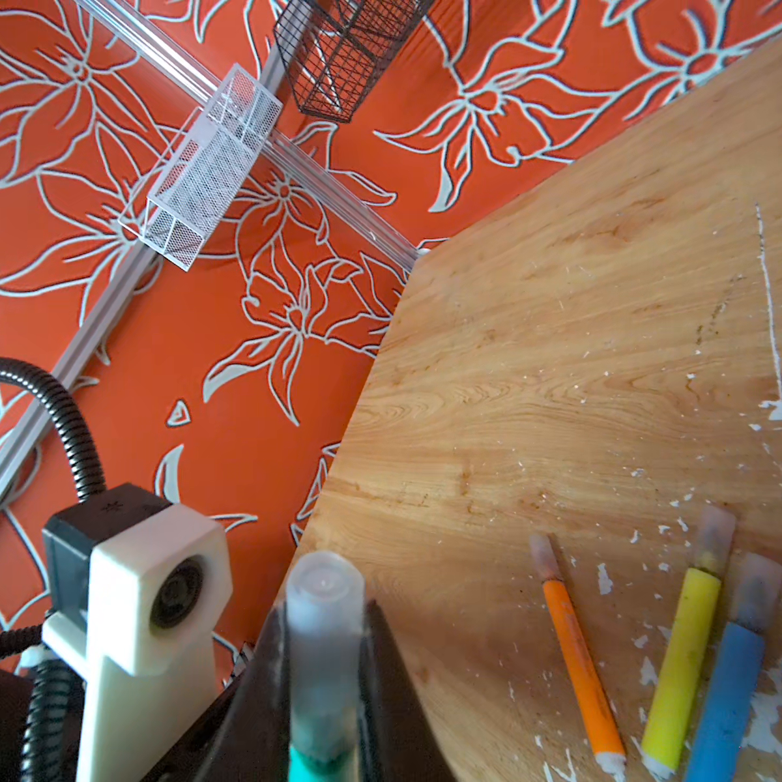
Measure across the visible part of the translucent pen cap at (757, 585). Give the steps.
Real size: about 3.4 cm
Edges: (745, 627), (765, 558)
Size in the image = sqrt((765 - 745)^2 + (627 - 558)^2) = 72 px
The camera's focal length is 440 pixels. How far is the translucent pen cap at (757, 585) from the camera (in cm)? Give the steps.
Distance = focal length * real size / size in the image = 440 * 3.4 / 72 = 20.8 cm
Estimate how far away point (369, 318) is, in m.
0.870
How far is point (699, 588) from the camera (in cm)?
24.0
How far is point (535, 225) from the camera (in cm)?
57.8
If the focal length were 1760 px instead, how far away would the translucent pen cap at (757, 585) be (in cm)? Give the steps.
Distance = focal length * real size / size in the image = 1760 * 3.4 / 72 = 83.1 cm
